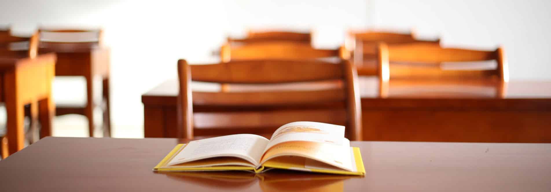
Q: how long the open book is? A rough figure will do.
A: About 1 ft
